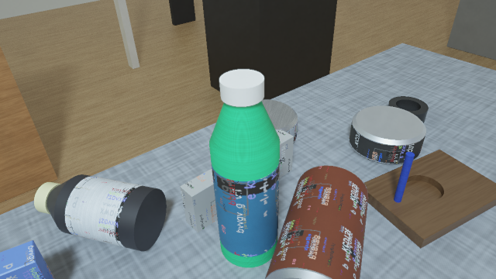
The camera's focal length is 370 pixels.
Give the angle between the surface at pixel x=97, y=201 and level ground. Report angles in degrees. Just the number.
27
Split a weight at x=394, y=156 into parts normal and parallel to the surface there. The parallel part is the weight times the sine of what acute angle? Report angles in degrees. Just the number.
90
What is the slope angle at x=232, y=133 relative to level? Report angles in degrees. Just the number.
68
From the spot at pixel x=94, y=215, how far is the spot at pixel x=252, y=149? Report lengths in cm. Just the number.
15.9
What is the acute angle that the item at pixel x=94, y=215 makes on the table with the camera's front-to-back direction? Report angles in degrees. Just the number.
72
